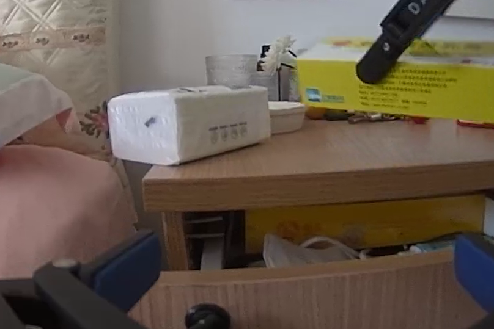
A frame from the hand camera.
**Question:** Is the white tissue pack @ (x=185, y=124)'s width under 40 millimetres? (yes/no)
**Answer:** no

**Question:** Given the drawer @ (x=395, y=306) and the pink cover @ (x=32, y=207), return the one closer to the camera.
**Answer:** drawer

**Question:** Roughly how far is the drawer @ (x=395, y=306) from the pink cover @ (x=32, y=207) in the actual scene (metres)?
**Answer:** 0.306

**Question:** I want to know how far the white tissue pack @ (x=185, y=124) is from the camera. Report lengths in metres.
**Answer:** 0.344

